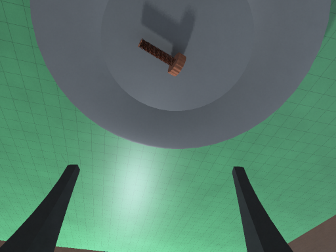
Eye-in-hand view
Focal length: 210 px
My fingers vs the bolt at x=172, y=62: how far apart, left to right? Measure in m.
0.009 m right

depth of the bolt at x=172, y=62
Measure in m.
0.178 m

